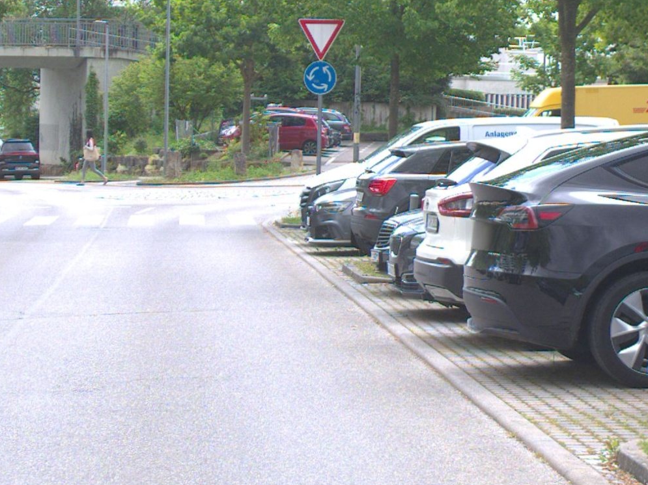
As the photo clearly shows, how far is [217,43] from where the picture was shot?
240 ft

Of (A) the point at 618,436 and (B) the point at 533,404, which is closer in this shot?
(A) the point at 618,436

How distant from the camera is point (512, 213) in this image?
44.8 feet

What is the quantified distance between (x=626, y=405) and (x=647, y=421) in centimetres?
78

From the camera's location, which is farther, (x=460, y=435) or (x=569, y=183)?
(x=569, y=183)

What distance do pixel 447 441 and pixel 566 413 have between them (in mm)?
1207

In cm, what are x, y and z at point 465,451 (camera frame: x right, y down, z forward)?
(71, 105, 1127)

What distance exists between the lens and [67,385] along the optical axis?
14421 millimetres

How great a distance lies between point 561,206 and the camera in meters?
13.5

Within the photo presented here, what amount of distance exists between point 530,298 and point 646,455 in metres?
3.29

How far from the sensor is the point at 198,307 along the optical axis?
20.8 meters

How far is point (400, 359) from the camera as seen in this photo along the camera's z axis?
52.5 feet

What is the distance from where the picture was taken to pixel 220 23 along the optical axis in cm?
7641

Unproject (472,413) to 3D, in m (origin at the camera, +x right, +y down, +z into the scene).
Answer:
(0.85, 0.98, 12.89)

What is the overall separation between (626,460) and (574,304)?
10.6 ft

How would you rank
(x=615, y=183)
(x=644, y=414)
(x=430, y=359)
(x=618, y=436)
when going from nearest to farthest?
(x=618, y=436) → (x=644, y=414) → (x=615, y=183) → (x=430, y=359)

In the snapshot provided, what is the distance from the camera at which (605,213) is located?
1344 cm

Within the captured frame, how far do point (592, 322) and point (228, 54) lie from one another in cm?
6038

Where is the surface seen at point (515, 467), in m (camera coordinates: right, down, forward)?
(0.91, 1.06, 10.61)

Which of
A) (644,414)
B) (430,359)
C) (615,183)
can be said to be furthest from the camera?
(430,359)

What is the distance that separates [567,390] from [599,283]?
2.59 ft

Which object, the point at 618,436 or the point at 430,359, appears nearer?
the point at 618,436

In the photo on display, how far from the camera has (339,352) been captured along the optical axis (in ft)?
54.3
